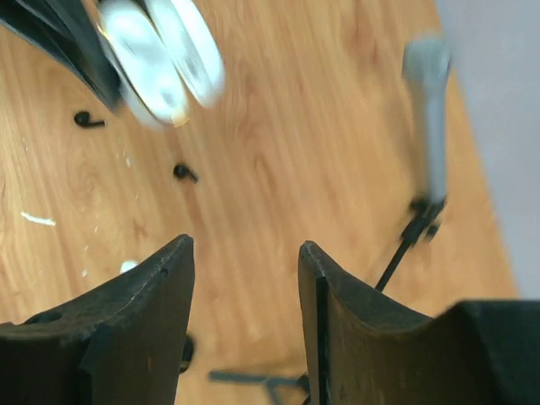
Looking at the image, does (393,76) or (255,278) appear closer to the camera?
(255,278)

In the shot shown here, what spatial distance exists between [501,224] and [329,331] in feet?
2.023

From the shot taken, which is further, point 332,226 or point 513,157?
point 513,157

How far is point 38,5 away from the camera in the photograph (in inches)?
6.46

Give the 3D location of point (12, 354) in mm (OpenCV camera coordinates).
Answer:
(-30, 18, 45)

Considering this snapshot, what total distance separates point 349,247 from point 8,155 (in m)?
0.404

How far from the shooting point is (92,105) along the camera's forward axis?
42.0 cm

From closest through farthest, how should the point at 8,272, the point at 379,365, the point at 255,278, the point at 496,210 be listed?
the point at 379,365 < the point at 8,272 < the point at 255,278 < the point at 496,210

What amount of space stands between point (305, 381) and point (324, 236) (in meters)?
0.171

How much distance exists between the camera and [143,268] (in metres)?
0.111

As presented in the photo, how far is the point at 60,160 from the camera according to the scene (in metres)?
0.405

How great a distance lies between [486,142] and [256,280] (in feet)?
1.321

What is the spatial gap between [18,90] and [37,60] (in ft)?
0.124

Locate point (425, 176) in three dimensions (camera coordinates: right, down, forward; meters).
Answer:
(0.202, -0.034, 0.514)

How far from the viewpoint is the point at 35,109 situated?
0.401 m

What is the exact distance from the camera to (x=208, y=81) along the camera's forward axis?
0.167 metres

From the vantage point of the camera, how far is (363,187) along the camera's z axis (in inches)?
20.80

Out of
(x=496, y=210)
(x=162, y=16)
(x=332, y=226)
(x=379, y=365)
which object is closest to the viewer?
(x=379, y=365)

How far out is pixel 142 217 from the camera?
43.0 cm

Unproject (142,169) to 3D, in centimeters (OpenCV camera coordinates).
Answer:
(-14.2, -3.7, 43.3)

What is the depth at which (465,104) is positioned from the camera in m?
0.600

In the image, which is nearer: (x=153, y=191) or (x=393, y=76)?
(x=153, y=191)

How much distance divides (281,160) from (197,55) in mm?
331
